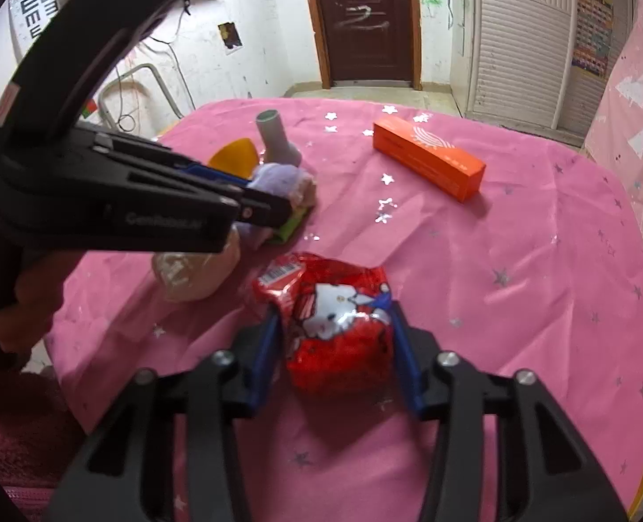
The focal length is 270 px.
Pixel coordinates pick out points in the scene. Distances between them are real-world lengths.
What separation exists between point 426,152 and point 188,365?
196 mm

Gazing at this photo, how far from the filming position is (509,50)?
0.991m

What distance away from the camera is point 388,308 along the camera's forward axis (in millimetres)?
104

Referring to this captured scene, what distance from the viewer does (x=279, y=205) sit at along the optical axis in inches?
5.90

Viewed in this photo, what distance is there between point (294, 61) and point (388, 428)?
2710 mm

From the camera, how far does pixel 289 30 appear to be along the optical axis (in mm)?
1739

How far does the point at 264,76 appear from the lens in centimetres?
172.8

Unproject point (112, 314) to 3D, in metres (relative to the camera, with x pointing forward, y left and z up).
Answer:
(0.150, 0.150, -0.041)

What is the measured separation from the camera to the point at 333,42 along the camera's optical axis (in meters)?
1.813

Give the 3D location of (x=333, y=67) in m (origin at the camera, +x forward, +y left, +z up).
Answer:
(2.027, -0.093, 1.754)

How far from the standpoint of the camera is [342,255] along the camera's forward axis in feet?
0.501

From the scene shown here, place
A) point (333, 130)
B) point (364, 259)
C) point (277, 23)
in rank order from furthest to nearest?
point (277, 23), point (333, 130), point (364, 259)

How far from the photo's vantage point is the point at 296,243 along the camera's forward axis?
163 mm

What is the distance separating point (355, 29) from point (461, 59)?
3.098 feet

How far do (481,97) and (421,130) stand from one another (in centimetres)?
184.3

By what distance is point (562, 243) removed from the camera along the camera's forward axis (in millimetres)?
128

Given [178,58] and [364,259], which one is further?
[178,58]

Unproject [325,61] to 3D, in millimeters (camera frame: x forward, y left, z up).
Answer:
(1949, -14, 1771)

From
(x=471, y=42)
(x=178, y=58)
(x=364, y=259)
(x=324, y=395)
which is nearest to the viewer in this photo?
(x=324, y=395)

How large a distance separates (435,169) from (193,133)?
0.970 feet

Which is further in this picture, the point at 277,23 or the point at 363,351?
the point at 277,23

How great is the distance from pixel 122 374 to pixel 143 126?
45.79 inches
